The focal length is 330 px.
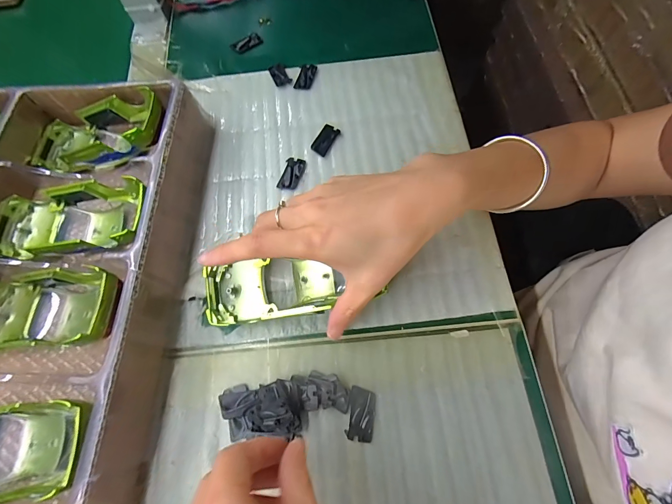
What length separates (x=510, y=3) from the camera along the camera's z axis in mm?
714

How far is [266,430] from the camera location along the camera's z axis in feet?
0.734

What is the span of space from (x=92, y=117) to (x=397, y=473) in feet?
1.277

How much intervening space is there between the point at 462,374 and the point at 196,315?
205 millimetres

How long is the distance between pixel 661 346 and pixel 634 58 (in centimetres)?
46.1

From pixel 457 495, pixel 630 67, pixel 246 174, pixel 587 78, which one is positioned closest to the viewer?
pixel 457 495

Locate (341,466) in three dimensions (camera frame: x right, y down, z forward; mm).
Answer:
(4, 142, 216)

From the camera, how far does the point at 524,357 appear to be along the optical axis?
0.786ft

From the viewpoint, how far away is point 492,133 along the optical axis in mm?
858

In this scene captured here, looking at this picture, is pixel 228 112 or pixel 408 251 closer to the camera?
pixel 408 251

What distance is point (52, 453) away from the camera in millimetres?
219

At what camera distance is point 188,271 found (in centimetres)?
27.2

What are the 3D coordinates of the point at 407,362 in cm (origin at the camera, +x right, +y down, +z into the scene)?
(5.2, 8.1, 24.0)

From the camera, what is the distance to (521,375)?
0.765ft

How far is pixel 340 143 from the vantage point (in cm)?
30.9

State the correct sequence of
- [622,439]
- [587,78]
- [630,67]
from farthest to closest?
[587,78] → [630,67] → [622,439]

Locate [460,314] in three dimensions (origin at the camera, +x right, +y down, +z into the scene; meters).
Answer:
(0.095, 0.048, 0.250)

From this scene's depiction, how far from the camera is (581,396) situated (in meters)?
0.239

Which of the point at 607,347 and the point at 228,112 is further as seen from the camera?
the point at 228,112

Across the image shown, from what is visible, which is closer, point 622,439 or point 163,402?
point 622,439

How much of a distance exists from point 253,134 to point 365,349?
0.735 feet

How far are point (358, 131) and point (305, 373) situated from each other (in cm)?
22.3

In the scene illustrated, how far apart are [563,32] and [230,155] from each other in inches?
24.83
